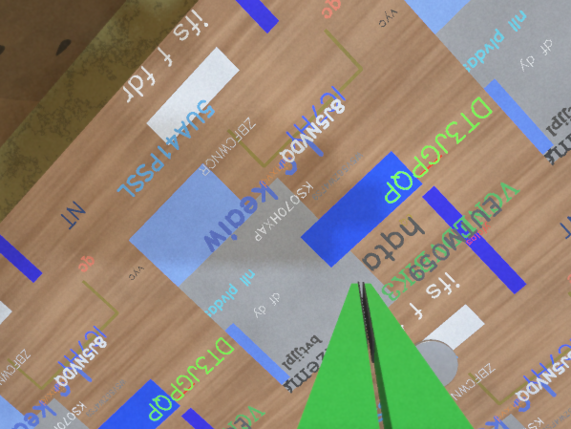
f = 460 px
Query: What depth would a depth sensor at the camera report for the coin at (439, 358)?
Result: 21.2 cm
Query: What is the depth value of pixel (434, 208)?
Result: 20.0 cm
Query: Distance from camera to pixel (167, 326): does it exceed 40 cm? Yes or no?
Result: No
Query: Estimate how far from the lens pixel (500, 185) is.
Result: 19.6 cm
